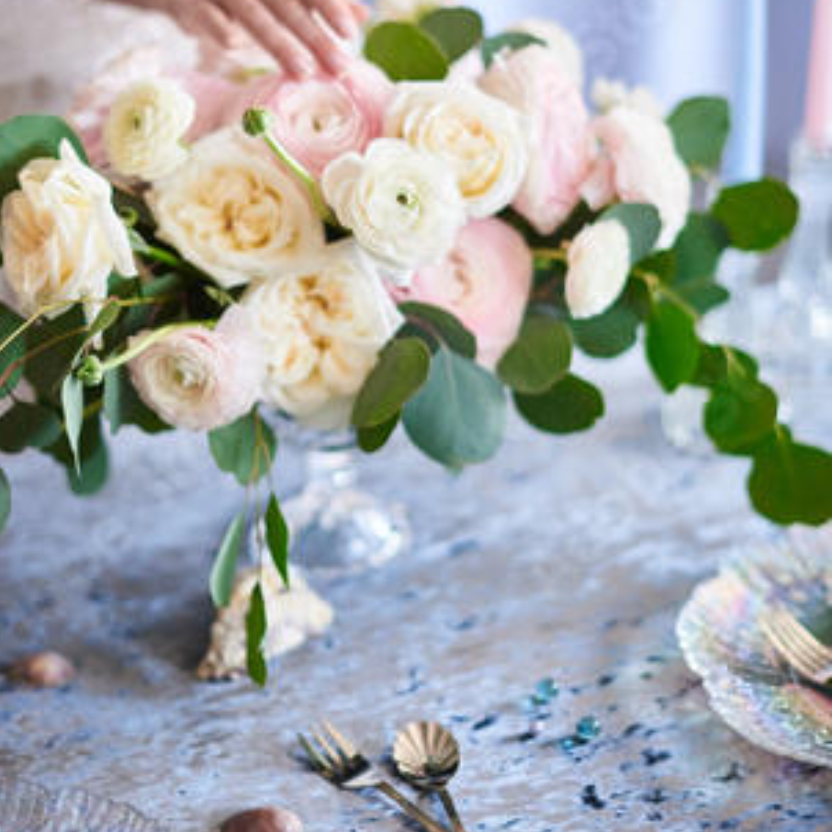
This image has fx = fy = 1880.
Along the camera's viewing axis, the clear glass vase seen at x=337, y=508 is 90 cm out.
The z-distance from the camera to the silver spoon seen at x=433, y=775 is 73 cm.
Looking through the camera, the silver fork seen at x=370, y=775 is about 73 cm away.
